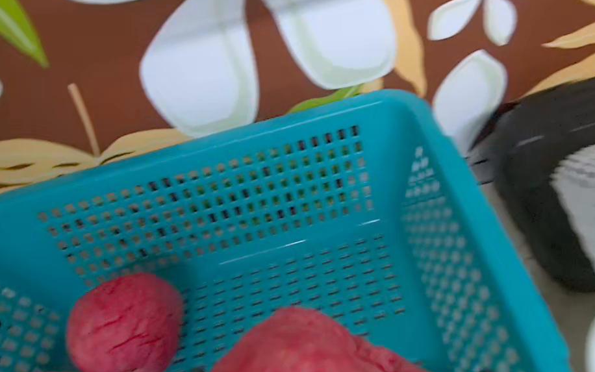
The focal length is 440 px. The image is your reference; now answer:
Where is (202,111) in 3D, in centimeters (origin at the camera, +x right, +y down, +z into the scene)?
(-7.0, -5.5, 33.8)

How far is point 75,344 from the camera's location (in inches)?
11.82

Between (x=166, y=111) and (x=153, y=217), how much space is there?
8.1cm

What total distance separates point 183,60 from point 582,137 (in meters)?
0.289

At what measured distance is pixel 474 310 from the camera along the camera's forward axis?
239mm

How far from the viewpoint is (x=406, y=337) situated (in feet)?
1.006

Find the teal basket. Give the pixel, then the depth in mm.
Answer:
(191, 183), 343 mm

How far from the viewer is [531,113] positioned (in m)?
0.323

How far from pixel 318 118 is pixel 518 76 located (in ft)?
0.597

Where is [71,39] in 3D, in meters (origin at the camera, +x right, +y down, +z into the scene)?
(-0.142, -0.088, 0.288)

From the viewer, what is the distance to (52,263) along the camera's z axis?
0.369m

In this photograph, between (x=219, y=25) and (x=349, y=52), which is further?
(x=349, y=52)

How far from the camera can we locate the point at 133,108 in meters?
0.329

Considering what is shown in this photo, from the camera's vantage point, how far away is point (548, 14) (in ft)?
1.033

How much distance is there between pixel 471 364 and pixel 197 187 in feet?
0.729

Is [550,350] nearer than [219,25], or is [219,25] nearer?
[550,350]

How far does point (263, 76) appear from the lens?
0.323 metres

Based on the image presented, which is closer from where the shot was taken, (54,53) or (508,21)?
(54,53)
